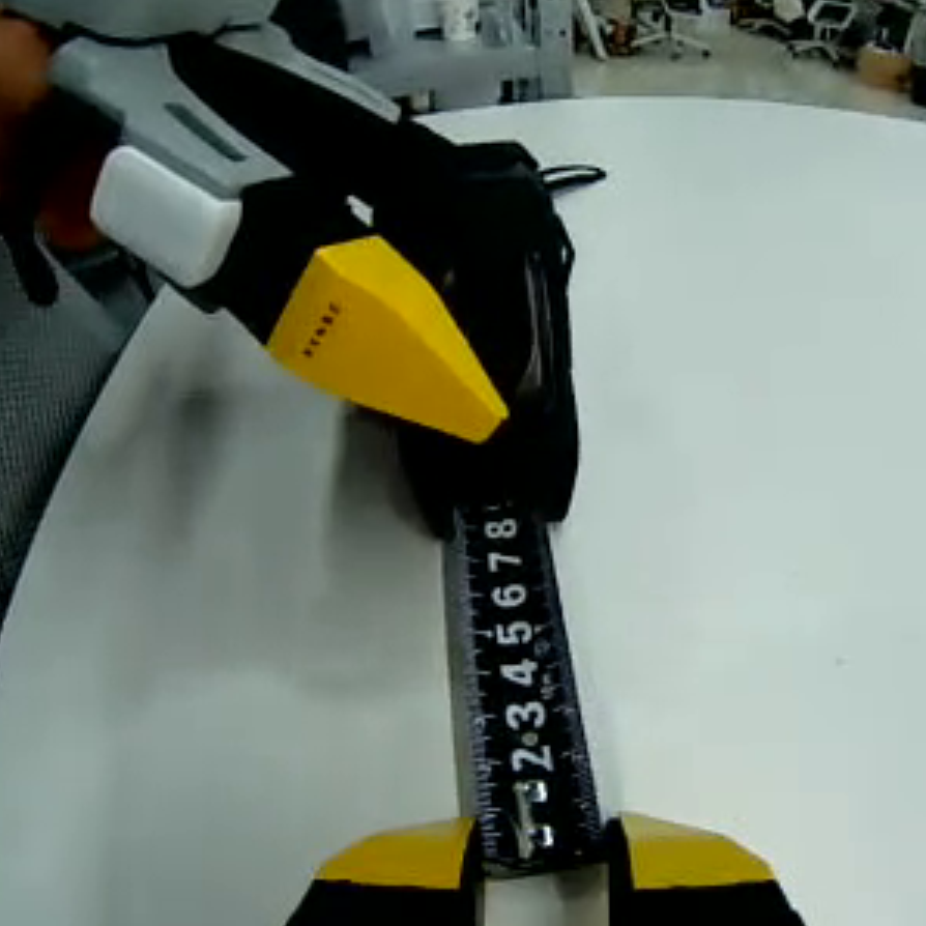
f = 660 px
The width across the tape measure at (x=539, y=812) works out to 2.5 cm.
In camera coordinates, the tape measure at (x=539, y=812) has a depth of 11.4 cm.
